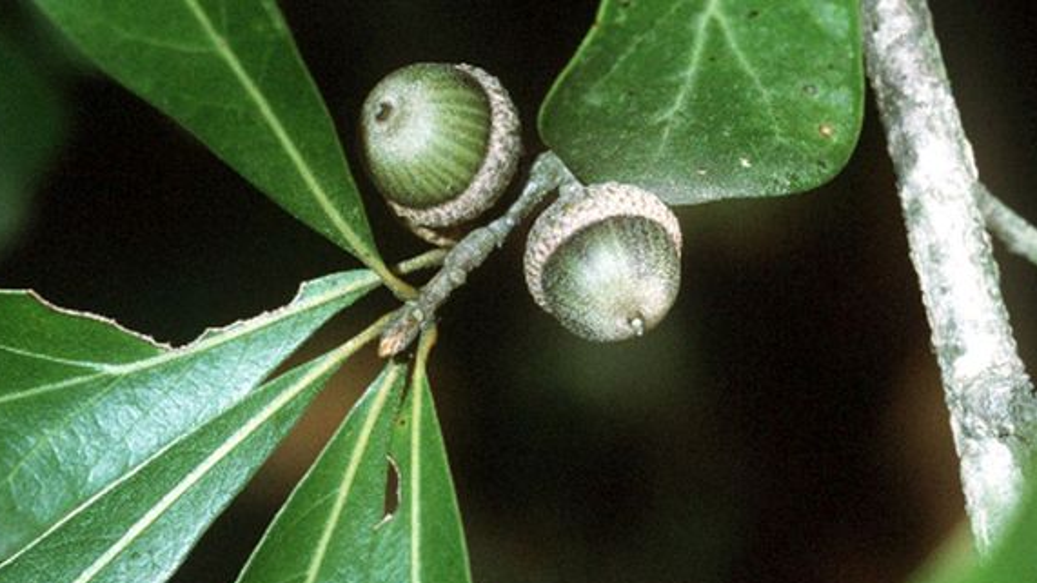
(1) Need the acorn stem at pixel (474, 253)'s length. Report lengths in inches.
Solution: 0.9 in
(2) What is the direct line distance between the acorn at pixel (440, 146) and the green leaf at pixel (31, 402)? Report lengths in inches.
Solution: 1.6 in
(3) how wide the acorn at pixel (440, 146) is? Report lengths in inches.
Solution: 0.5 in
(4) How much distance separates the camera from the acorn at pixel (440, 146)? Report lengths in inches.
Solution: 7.5 in
(5) To grasp the acorn stem at pixel (474, 253), what opening width is needed? Report lengths in inches.
Solution: 0.1 in
